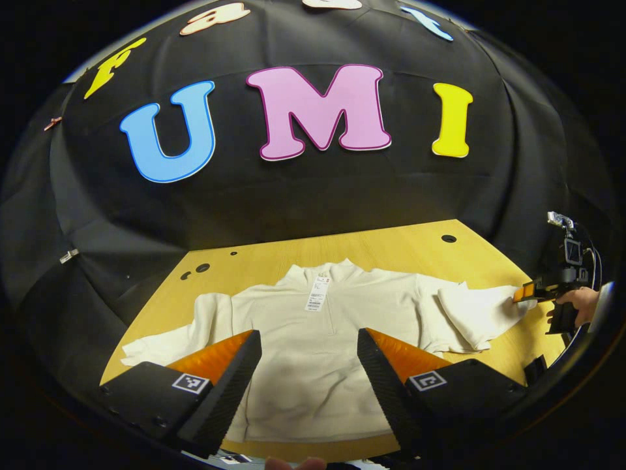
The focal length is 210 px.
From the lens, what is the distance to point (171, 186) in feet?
1.72

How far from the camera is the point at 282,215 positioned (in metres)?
0.66

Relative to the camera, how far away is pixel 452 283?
0.43 metres

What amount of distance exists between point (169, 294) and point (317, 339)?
497 millimetres

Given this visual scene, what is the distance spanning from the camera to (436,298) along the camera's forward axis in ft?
1.32

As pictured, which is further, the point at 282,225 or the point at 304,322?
the point at 282,225

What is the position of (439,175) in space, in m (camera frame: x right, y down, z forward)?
(0.415, -0.222, 0.572)

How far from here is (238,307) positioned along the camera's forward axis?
438 millimetres

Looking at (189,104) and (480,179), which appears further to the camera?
(480,179)

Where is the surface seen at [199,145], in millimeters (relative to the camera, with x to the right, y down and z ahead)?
(-299, -275, 451)

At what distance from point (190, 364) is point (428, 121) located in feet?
2.35

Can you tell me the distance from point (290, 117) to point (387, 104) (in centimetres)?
26.1

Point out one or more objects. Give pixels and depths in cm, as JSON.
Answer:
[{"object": "light wooden bench", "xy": [385, 251], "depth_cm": 60.8}, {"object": "cream pullover", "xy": [308, 365], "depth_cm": 28.9}]

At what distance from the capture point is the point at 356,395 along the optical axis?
204 millimetres

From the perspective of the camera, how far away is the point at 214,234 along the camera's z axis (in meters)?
0.69

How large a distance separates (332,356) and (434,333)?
0.664 feet

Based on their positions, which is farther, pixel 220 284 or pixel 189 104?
pixel 220 284

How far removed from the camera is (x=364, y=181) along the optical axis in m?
0.58
